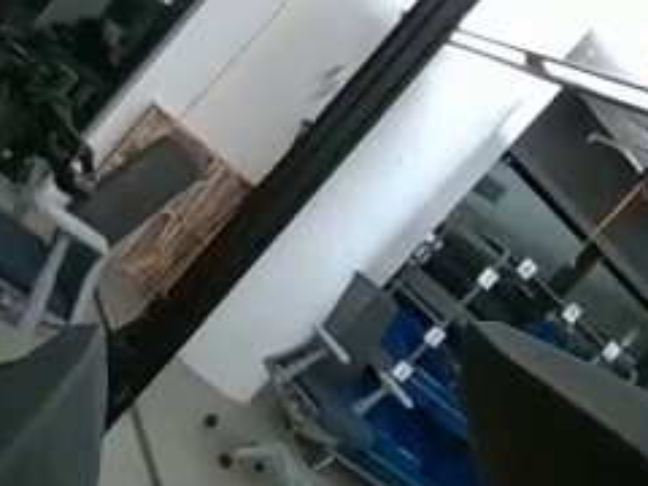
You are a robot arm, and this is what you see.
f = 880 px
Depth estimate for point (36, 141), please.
Point (36, 141) appears at a camera distance of 6.7 feet.
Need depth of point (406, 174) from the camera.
By my estimate, point (406, 174) is 15.1 feet from the camera.
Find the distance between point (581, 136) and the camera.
Point (581, 136) lies at roughly 17.1 feet from the camera.
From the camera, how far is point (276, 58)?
From the lens, point (276, 58) is about 15.2 feet away.
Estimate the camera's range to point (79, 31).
The depth of point (79, 31) is 15.0 feet.
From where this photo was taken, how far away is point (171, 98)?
In camera coordinates, point (171, 98) has a depth of 15.0 feet.
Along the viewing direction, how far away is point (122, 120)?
Looking through the camera, point (122, 120) is about 15.0 feet away.
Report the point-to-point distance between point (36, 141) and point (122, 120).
Between point (36, 141) and point (122, 120), the distance is 8.5 feet.
